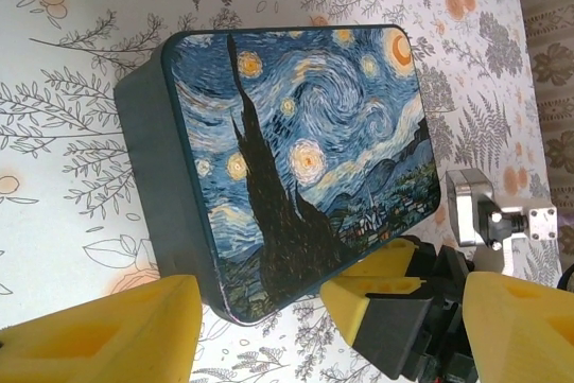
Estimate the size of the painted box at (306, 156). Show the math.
True size ≈ 18.0 cm
Opposite edges: (141, 196), (427, 128)
Apparent size = √((427 − 141)² + (196 − 128)²) = 294 px
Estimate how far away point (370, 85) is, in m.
0.246
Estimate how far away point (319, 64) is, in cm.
21.9
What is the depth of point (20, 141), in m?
0.189
